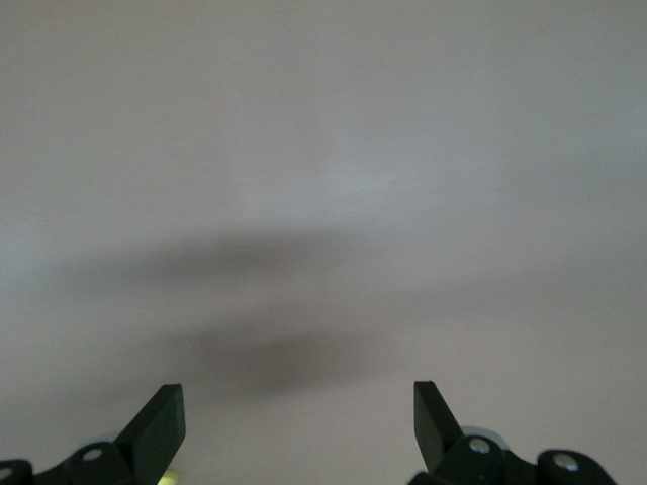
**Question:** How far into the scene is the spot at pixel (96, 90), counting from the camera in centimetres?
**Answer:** 29.3

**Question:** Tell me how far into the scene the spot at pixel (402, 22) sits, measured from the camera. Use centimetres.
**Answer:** 29.3

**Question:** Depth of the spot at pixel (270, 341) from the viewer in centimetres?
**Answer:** 32.4

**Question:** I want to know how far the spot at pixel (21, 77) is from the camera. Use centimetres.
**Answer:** 29.0

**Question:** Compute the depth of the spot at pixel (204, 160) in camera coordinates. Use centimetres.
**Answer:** 30.4

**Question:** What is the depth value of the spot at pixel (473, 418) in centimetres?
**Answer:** 32.9

